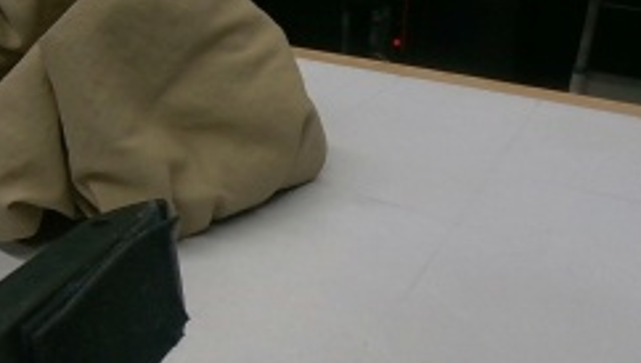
The z-distance from the camera to the point at (441, 128) is 42 centimetres.
The z-distance from the camera to the point at (398, 125) is 42 centimetres.
The z-distance from the camera to the point at (327, 226) is 30 centimetres.
The z-distance from the camera to the point at (234, 276) is 26 centimetres.
